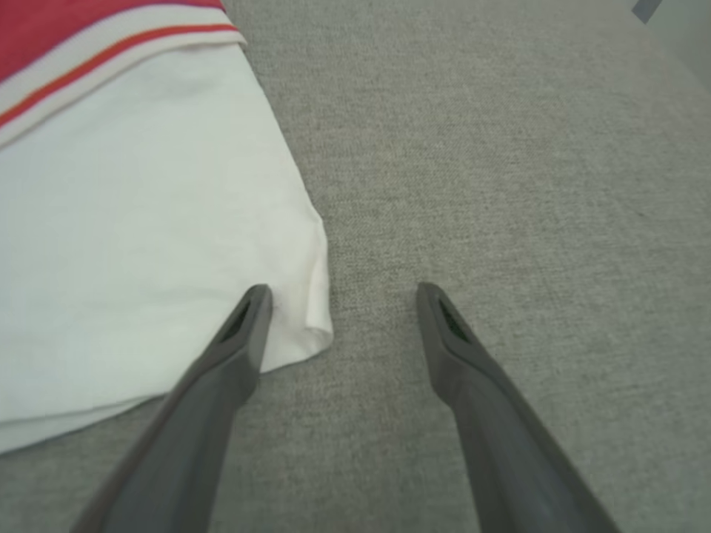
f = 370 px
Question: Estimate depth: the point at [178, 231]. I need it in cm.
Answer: 10 centimeters

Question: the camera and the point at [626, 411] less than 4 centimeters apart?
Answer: no

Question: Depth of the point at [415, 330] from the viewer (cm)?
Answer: 10 centimeters

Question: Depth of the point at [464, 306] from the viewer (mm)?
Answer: 105 millimeters

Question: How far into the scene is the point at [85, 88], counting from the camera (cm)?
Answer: 11 centimeters

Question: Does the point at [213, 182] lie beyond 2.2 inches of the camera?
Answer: yes

